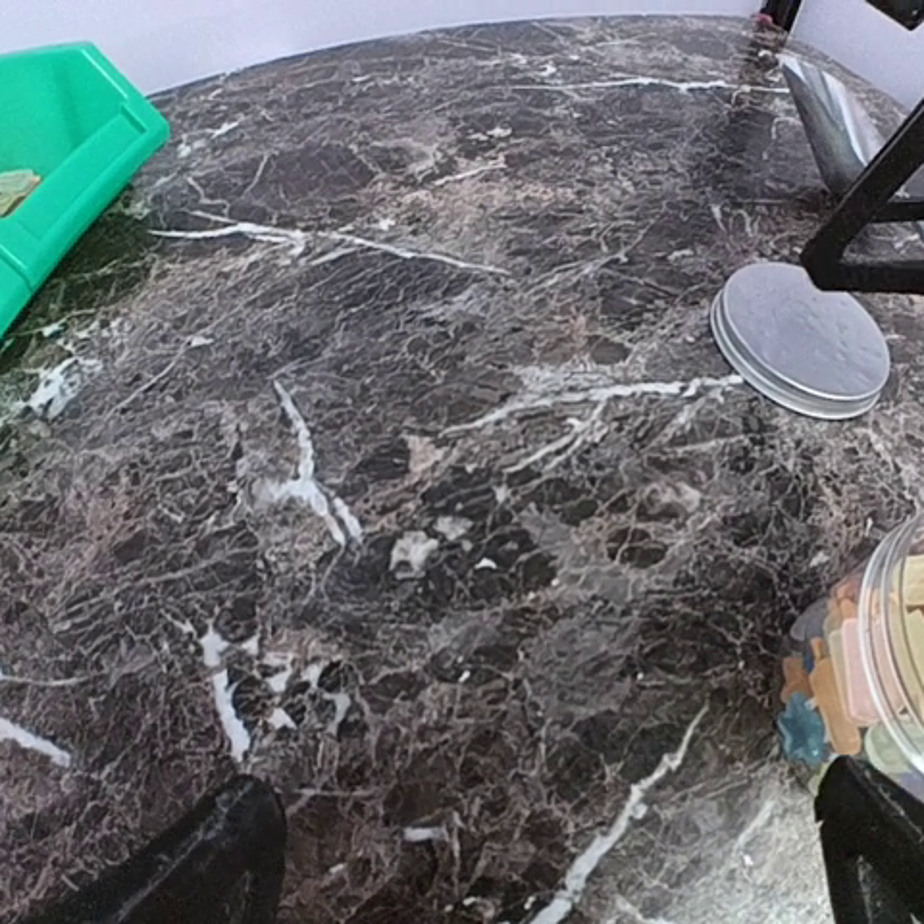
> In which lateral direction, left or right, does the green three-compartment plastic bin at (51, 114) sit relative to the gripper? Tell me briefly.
I'd say left.
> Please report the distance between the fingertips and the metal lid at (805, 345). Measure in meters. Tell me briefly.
The metal lid at (805, 345) is 0.224 m away.
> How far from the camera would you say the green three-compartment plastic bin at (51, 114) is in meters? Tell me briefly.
Looks like 0.241 m.
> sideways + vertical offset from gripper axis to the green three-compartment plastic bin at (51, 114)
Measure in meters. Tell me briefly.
Go 0.253 m left and 0.153 m up.
